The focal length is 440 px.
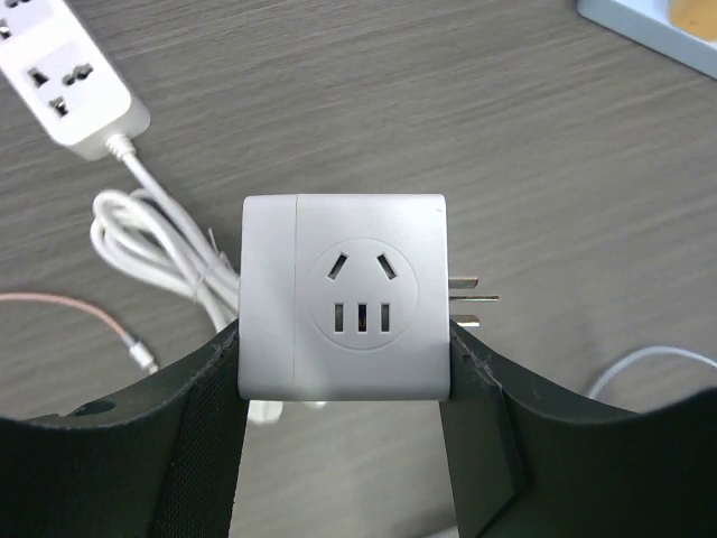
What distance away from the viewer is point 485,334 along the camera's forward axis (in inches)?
11.94

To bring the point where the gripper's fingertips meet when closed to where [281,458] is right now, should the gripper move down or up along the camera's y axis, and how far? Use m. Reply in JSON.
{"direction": "down", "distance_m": 0.103}

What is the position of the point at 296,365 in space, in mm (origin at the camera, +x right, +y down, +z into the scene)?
(-17, 25, 118)

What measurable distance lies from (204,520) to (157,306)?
206 millimetres

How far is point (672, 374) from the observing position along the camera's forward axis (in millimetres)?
324

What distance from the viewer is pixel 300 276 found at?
4.75 inches

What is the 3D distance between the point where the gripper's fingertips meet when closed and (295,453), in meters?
0.173

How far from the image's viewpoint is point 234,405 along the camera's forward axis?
4.56 inches

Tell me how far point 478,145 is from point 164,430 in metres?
0.282

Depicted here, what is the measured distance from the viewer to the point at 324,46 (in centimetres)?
28.8

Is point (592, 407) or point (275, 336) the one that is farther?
point (275, 336)

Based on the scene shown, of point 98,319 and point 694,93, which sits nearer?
point 98,319

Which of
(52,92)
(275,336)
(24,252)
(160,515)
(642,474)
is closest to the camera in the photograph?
(642,474)

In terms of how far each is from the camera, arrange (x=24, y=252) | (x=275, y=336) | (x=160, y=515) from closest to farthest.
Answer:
(x=160, y=515), (x=275, y=336), (x=24, y=252)

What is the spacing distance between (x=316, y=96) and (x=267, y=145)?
46 mm

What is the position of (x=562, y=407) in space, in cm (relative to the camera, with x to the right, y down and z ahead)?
(3.4, 2.3, 7.4)

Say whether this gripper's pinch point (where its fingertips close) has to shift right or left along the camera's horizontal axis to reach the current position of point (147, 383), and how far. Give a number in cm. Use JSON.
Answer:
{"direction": "left", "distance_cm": 4.0}

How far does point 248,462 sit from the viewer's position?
0.280 metres

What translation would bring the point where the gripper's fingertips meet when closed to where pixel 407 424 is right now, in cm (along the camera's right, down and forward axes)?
(3.5, 8.4, 14.6)

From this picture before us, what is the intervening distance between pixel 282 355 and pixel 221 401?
0.021 m

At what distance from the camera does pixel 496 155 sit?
305 millimetres

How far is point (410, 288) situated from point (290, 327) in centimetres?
3.4

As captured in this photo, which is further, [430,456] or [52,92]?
[430,456]

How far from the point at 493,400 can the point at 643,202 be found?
1.002 feet

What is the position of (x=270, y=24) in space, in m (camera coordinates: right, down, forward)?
(-0.058, -0.161, 0.283)

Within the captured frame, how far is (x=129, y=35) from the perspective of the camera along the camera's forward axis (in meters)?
0.271

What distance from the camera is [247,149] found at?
281 millimetres
